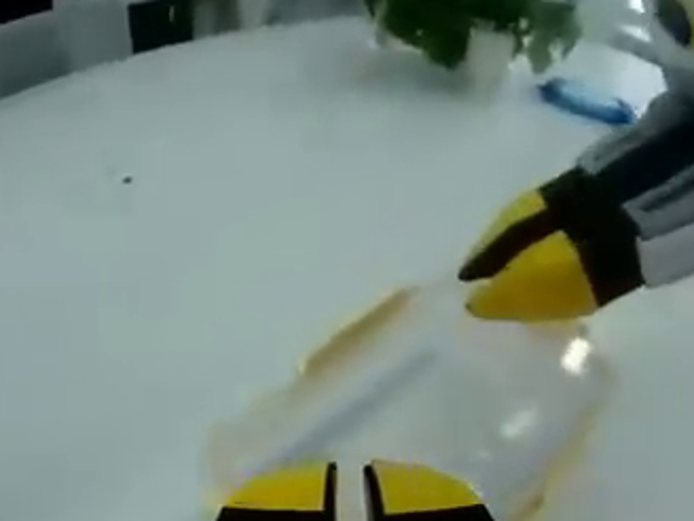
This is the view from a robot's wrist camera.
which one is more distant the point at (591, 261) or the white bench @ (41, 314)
the white bench @ (41, 314)

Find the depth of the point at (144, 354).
28.5 cm

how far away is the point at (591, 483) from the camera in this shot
21.3 cm

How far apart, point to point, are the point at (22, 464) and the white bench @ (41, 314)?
13.5 cm

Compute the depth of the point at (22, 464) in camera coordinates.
20.6 cm

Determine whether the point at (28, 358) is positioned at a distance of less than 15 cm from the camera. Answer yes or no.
no

